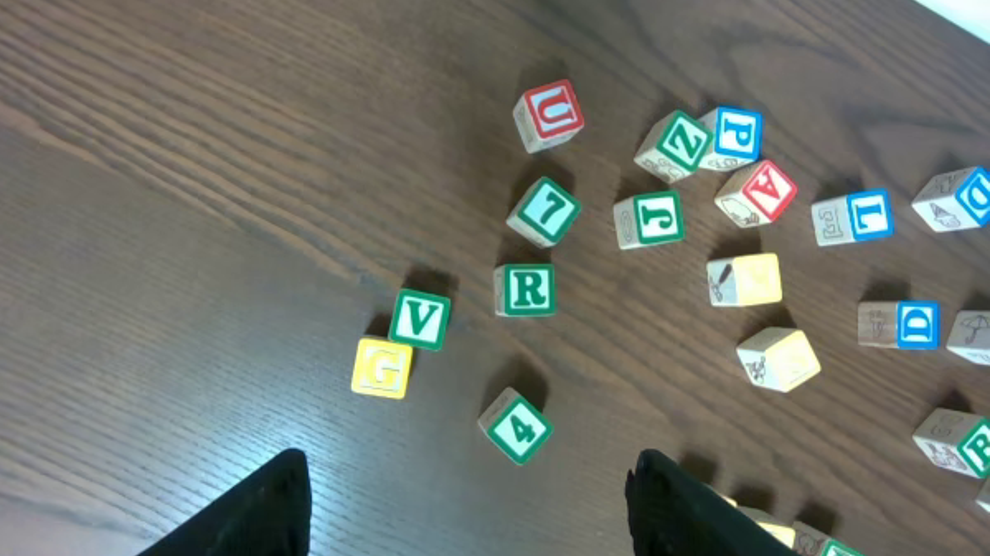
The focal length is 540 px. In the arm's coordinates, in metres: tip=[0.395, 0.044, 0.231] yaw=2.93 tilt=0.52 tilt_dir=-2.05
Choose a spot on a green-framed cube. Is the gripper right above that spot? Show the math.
Green-framed cube: at (423, 309)
Going straight down, the gripper lands at: (406, 366)
Offset right in the image ≈ 0.009 m
Offset up in the image ≈ 0.032 m
Image right, in the arm's axes = (cos(yaw), sin(yaw)) = (cos(2.93), sin(2.93)) = (-0.978, 0.210)
Image up, in the arm's axes = (-sin(yaw), cos(yaw)) = (-0.210, -0.978)
Move = offset right × image right + offset up × image up = 0.009 × (-0.978, 0.210) + 0.032 × (-0.210, -0.978) = (-0.016, -0.029) m
Target = tip + move = (0.395, 0.044) + (-0.016, -0.029) = (0.379, 0.015) m
Length of the move = √((-0.016)² + (-0.029)²) = 0.033 m
Lined up (within 0.02 m)? 0.033 ≥ 0.02, so no
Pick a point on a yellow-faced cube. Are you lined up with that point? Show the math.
Yellow-faced cube: at (380, 373)
Going straight down, the gripper lands at: (406, 366)
Offset right in the image ≈ -0.014 m
Offset up in the image ≈ -0.004 m
Image right, in the arm's axes = (cos(yaw), sin(yaw)) = (cos(2.93), sin(2.93)) = (-0.978, 0.210)
Image up, in the arm's axes = (-sin(yaw), cos(yaw)) = (-0.210, -0.978)
Move = offset right × image right + offset up × image up = -0.014 × (-0.978, 0.210) + (-0.004) × (-0.210, -0.978) = (0.015, 0.001) m
Target = tip + move = (0.395, 0.044) + (0.015, 0.001) = (0.410, 0.045) m
Length of the move = √(0.015² + 0.001²) = 0.015 m
Lined up (within 0.02 m)? 0.015 < 0.02, so yes
